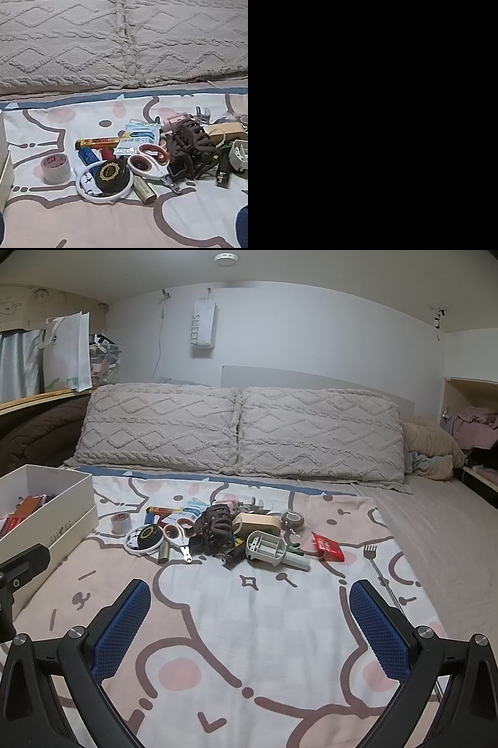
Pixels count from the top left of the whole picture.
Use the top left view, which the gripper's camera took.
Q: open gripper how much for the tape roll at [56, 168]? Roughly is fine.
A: 43 mm.
